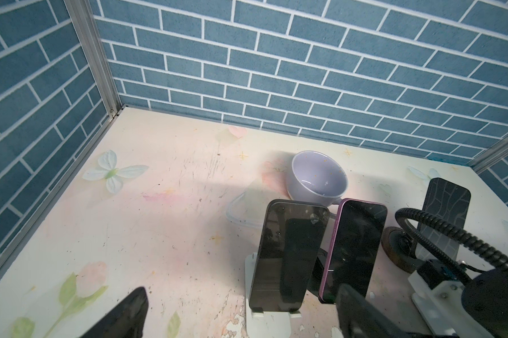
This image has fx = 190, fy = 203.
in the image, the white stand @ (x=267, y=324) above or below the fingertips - below
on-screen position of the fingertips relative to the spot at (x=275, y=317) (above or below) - above
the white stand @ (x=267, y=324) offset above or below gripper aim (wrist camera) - down: 21.0 cm
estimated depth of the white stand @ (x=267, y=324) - 28.0 cm
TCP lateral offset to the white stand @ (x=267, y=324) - right: 4.3 cm
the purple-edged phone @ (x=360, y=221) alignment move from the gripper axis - right: 17.1 cm, down: 7.6 cm
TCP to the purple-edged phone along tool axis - 15.3 cm
